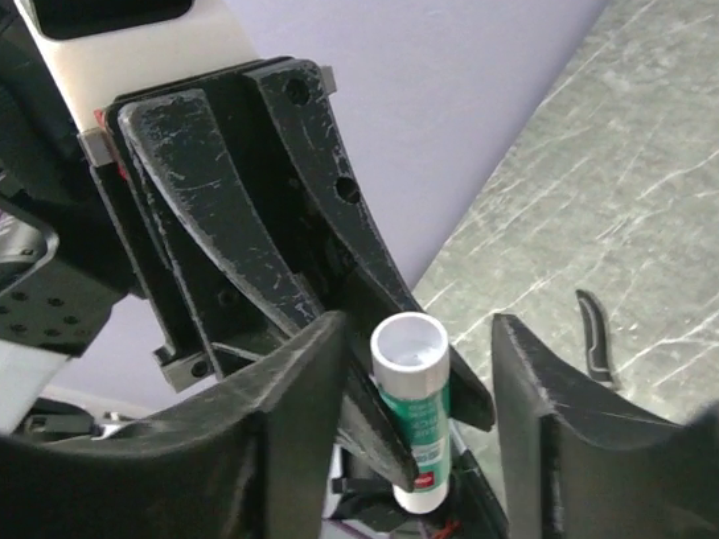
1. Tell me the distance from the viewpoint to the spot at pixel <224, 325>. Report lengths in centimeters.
18.8
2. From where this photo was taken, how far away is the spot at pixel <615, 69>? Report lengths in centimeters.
59.7
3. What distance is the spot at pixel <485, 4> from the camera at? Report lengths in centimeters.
63.9
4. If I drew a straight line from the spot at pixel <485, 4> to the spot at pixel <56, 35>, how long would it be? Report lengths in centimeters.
58.2
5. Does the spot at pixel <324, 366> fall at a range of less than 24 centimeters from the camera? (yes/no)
yes
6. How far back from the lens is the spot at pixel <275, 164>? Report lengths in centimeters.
17.6
